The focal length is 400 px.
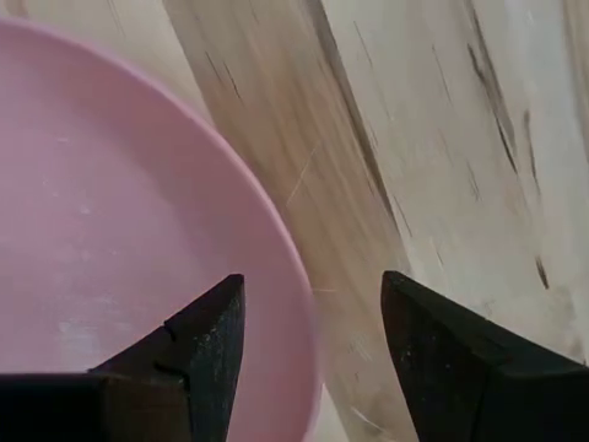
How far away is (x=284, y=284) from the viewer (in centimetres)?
12.9

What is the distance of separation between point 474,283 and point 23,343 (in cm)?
18.2

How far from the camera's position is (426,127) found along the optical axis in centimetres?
12.2

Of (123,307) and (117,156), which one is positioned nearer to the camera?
(117,156)

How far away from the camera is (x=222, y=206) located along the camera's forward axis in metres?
0.13

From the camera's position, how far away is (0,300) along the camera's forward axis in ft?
0.52

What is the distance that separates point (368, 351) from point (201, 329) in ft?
0.33

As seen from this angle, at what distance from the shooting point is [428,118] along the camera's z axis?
12.1cm

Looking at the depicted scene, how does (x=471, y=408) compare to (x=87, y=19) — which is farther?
(x=87, y=19)

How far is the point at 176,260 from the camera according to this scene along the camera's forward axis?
0.459 ft

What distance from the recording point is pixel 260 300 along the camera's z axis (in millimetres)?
134

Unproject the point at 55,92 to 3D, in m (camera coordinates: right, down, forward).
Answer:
(-0.075, -0.040, 0.121)

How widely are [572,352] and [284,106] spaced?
129mm

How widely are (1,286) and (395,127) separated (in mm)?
163

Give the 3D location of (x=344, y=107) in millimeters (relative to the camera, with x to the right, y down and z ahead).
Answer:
(15, -35, 123)

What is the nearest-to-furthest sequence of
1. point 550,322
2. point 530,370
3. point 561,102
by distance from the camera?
1. point 530,370
2. point 561,102
3. point 550,322

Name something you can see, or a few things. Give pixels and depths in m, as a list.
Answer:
- plate (60, 210): 0.138 m

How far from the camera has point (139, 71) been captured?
0.391ft
